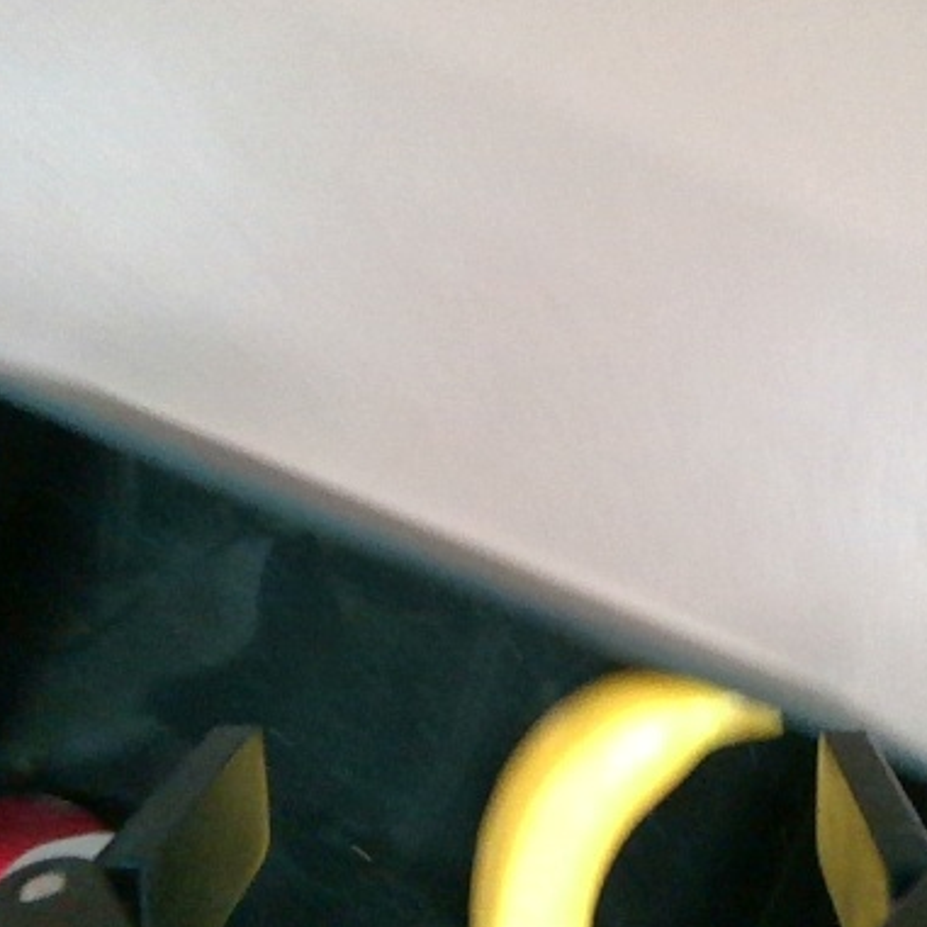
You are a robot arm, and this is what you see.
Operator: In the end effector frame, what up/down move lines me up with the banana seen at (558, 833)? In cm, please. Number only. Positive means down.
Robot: +6.7
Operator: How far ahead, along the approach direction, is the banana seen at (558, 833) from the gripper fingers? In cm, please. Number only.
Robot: 10.9
